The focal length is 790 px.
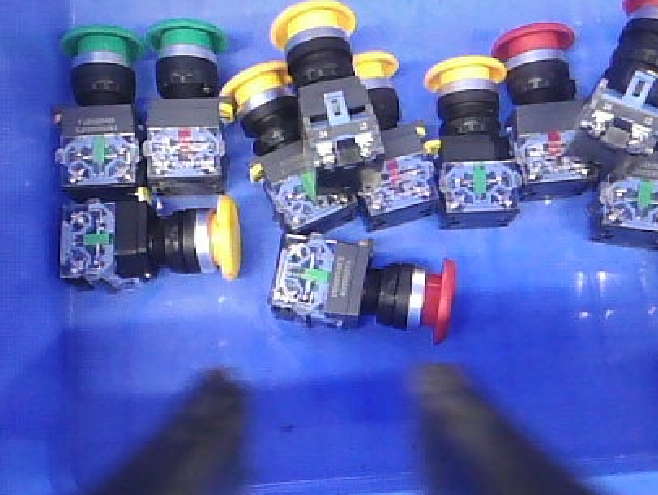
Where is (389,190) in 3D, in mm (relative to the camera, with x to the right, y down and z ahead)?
(27, -25, 352)

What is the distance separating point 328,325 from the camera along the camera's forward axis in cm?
35.4

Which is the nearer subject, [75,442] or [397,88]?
[75,442]

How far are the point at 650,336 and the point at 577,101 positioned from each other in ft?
0.362

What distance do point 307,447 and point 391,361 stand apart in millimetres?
53

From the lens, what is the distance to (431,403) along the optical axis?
0.109 m

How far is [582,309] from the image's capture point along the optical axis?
0.363 m

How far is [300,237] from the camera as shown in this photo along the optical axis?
345 mm

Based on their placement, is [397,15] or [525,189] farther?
[397,15]

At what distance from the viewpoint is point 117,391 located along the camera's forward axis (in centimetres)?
35.4

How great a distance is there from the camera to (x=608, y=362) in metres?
0.356

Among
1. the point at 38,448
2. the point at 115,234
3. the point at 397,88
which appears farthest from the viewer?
the point at 397,88

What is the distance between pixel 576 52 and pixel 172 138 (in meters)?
0.203

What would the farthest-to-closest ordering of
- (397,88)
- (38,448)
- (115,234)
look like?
(397,88) > (115,234) > (38,448)

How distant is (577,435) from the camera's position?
0.348m

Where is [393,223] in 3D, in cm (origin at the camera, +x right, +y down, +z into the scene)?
(3.0, -1.1, 36.6)

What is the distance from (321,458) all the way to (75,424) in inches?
4.30

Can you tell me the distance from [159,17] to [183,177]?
102 mm

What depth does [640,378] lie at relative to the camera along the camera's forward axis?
0.353 metres

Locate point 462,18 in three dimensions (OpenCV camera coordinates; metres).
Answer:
(0.068, -0.116, 0.403)

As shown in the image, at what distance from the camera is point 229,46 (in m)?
0.399

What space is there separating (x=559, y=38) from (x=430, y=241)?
0.112 m

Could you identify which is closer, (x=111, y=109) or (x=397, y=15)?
(x=111, y=109)
